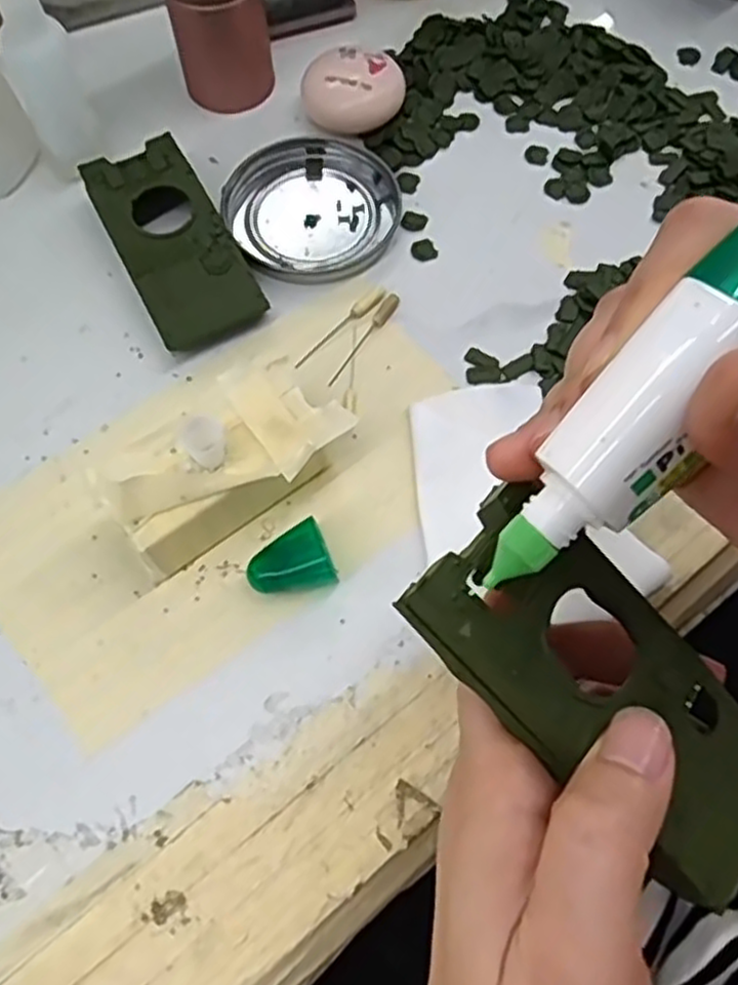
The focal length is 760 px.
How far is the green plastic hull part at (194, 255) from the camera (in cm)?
33.3
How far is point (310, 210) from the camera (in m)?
0.346
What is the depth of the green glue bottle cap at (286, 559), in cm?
27.3
